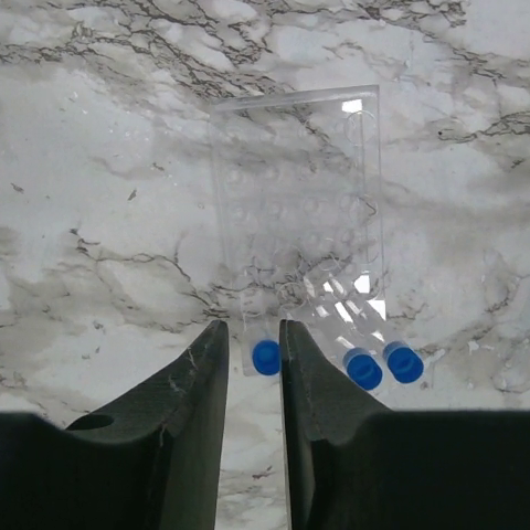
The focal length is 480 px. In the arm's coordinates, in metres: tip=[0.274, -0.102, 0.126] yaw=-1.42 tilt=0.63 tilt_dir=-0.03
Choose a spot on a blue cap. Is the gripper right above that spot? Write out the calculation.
Blue cap: at (264, 356)
Going straight down, the gripper lands at: (238, 253)
Error right in the picture ≈ 0.006 m
Error up in the picture ≈ -0.023 m
Picture right, in the arm's axes = (cos(yaw), sin(yaw)) = (cos(-1.42), sin(-1.42)) = (0.150, -0.989)
Picture up, in the arm's axes = (-sin(yaw), cos(yaw)) = (0.989, 0.150)
Move = error right × picture right + error up × picture up = 0.006 × (0.150, -0.989) + (-0.023) × (0.989, 0.150) = (-0.022, -0.009) m
Goal = tip + move = (0.274, -0.102) + (-0.022, -0.009) = (0.252, -0.111) m
Distance to move = √((-0.022)² + (-0.009)²) = 0.024 m
Lined up (within 0.02 m)? 0.024 ≥ 0.02, so no
